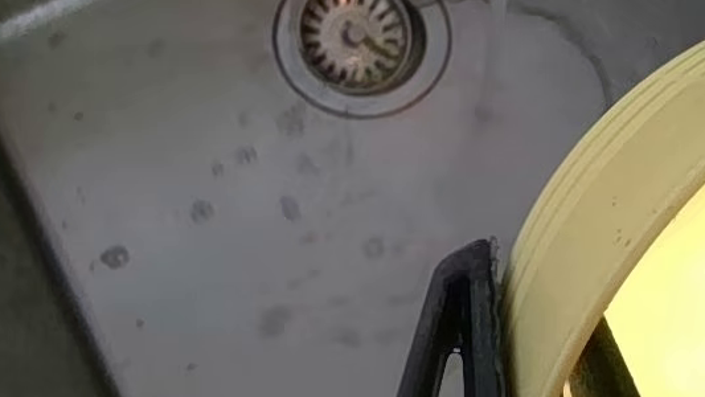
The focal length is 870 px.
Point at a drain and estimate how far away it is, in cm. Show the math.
Location: (361, 35)
Endpoints: (273, 37), (449, 37)
Apparent size = 449 - 273 = 176 px
Actual size ≈ 11.6 cm
Depth = focal length × actual size / apparent size = 870 × 11.6 / 176 = 57.3 cm
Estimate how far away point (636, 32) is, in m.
0.572
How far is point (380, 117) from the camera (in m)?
0.556
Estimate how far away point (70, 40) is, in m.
0.555
